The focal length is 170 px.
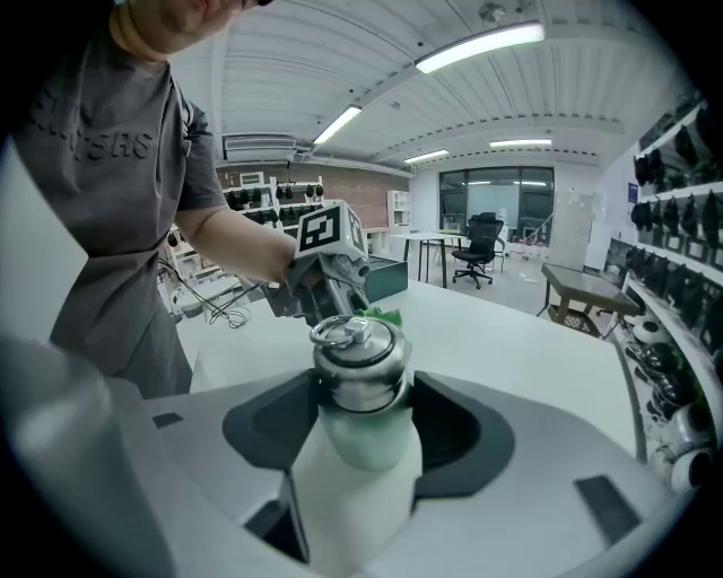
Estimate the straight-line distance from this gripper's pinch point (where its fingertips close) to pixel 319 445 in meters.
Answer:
0.12

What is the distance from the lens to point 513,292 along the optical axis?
6.875 feet

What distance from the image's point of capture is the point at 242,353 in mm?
266

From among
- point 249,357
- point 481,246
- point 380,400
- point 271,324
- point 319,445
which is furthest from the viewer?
point 481,246

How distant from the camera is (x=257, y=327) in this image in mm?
346

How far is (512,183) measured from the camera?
3.44 meters

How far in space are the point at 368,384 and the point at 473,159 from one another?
6.29m

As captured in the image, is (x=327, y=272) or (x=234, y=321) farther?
(x=234, y=321)

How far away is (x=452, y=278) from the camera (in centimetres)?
264.8

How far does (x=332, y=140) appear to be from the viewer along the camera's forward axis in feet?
9.96

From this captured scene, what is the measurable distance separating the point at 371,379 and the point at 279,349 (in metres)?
0.28

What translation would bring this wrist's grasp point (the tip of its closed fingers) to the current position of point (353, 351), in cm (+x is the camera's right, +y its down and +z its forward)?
(0.1, -2.5, -3.3)

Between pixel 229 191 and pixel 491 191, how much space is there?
6409mm

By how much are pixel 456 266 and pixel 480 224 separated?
98.6cm

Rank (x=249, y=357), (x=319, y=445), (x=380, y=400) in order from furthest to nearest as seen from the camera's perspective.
1. (x=249, y=357)
2. (x=319, y=445)
3. (x=380, y=400)

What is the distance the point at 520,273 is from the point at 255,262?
4.14m

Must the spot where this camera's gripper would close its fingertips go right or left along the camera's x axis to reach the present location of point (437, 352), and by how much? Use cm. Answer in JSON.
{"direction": "right", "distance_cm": 12.2}

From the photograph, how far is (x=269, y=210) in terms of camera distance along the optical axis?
2.81 metres

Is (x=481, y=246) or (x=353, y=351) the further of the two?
(x=481, y=246)

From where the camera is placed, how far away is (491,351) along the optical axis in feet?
0.77

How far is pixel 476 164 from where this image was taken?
151.87 inches

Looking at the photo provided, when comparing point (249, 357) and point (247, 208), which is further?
point (247, 208)

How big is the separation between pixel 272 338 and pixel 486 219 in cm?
308.2

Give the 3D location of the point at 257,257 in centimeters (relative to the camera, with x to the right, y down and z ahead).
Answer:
(-14.7, -4.2, 20.6)

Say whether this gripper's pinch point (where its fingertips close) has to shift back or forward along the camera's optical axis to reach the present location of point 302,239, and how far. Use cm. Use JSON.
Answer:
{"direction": "forward", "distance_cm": 8.0}

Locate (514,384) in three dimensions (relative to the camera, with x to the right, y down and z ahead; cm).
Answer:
(20.5, 13.2, 17.3)

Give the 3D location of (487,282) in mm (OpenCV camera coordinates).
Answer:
(2000, -102, 2470)
